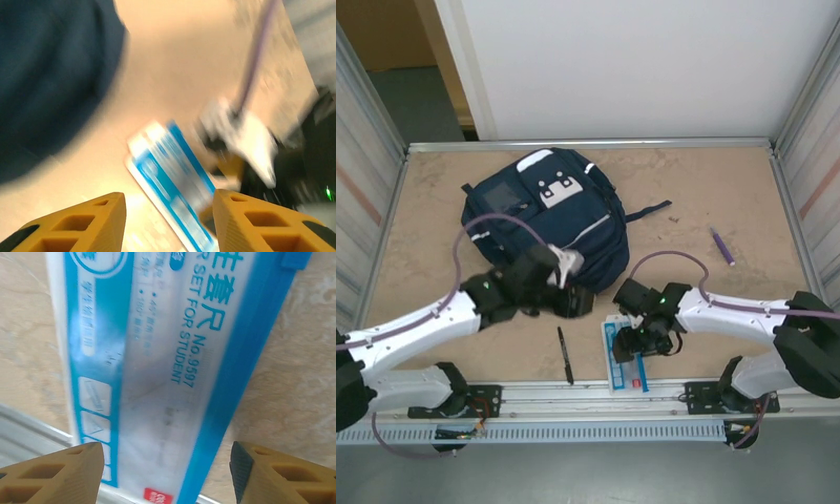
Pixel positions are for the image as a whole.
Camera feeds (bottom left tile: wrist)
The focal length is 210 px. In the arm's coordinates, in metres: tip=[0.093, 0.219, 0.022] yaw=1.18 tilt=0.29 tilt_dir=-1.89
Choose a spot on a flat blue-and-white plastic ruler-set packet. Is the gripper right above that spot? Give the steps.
Flat blue-and-white plastic ruler-set packet: at (157, 357)
Spot straight below the gripper: (175, 433)
Error right in the image ≈ -0.007 m
Error up in the image ≈ 0.041 m
Image right, in the arm's axes = (cos(yaw), sin(yaw)) = (cos(1.18), sin(1.18)) = (0.381, 0.925)
Image up, in the arm's axes = (-sin(yaw), cos(yaw)) = (-0.925, 0.381)
Move = error right × image right + error up × image up = -0.007 × (0.381, 0.925) + 0.041 × (-0.925, 0.381) = (-0.041, 0.009) m
Goal = tip + move = (0.093, 0.219) + (-0.041, 0.009) = (0.052, 0.228) m
Distance to move = √((-0.041)² + 0.009²) = 0.042 m
Lined up (within 0.02 m)? 0.042 ≥ 0.02, so no
